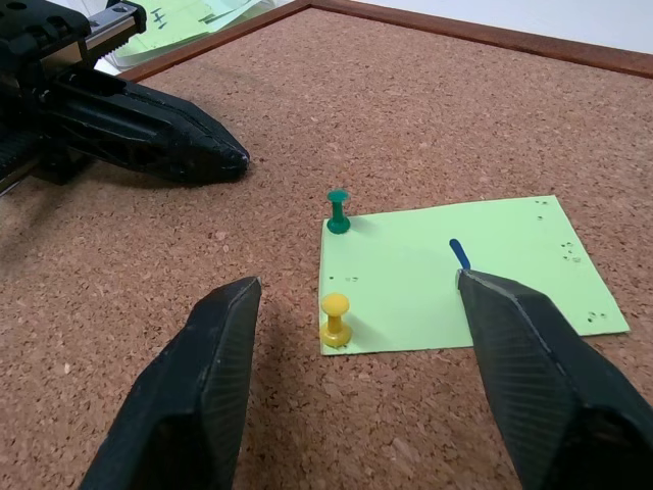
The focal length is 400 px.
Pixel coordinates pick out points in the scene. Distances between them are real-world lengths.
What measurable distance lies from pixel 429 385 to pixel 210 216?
0.093 metres

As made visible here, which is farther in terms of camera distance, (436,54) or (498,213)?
(436,54)

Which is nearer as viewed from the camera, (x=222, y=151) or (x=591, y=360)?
(x=591, y=360)

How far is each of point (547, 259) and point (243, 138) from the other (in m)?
0.130

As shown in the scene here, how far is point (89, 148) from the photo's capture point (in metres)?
0.155

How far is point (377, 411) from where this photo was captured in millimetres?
91

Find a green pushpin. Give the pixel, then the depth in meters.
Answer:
[337, 210], 0.127 meters

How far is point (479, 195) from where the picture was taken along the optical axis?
5.30 inches

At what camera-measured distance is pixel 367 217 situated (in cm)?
13.4

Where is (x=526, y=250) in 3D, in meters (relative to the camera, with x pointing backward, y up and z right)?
(-0.116, -0.001, 0.059)

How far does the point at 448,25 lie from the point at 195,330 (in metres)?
0.237

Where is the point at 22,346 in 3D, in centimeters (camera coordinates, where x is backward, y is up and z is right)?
(-11.5, -2.9, -8.7)

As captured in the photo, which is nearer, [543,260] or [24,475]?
[24,475]

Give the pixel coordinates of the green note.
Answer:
(413, 276)

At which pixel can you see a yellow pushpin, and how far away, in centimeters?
[337, 320], 10.0 centimeters

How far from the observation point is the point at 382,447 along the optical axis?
8.5 cm

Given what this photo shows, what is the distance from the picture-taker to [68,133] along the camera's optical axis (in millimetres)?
150

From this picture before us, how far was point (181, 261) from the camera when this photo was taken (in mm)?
131

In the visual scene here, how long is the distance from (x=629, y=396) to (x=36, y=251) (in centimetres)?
17.3

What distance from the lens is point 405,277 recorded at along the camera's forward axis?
0.377 ft
